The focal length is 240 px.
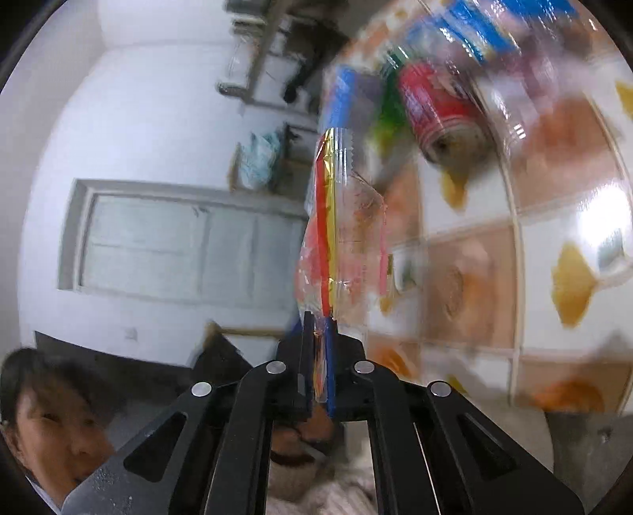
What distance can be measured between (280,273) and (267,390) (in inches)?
78.00

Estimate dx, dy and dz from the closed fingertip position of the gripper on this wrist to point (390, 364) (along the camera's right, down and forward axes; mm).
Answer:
(72, 77, 113)

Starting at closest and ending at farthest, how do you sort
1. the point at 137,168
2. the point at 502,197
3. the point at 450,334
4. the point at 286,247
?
the point at 502,197 < the point at 450,334 < the point at 137,168 < the point at 286,247

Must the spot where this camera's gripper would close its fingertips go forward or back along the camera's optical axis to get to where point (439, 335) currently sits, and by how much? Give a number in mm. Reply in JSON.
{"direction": "forward", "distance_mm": 61}

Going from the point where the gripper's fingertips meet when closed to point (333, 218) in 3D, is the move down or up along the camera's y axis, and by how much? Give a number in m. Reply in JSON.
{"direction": "up", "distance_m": 0.058}

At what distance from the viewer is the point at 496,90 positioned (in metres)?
0.133

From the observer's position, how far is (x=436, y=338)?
0.192 metres

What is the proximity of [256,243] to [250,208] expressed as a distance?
0.947 ft

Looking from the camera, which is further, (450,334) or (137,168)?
(137,168)

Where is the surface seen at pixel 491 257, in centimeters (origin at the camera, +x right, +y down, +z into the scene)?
(12.7, -0.2, 15.2)

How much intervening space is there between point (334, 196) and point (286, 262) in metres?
1.942

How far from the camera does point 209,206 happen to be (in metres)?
1.808

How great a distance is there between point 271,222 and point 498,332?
1.980 meters

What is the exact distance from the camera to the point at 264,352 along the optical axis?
1.750 m

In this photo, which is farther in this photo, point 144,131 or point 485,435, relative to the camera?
point 144,131

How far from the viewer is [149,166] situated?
4.525 feet

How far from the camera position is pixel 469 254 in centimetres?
17.2

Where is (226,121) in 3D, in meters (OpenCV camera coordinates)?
(-0.755, -1.084, 1.591)

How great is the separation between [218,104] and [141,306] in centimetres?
173.5

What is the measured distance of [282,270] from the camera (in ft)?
6.633

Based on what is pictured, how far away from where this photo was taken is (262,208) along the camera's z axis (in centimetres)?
192.0

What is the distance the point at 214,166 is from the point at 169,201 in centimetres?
51.0

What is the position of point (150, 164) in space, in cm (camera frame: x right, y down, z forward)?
(-128.0, -70.5, 137.9)

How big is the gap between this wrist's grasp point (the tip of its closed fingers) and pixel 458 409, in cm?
8.5

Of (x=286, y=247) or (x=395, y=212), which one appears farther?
(x=286, y=247)

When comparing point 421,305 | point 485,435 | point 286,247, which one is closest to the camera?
point 485,435

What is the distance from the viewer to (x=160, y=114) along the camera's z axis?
1.381 metres
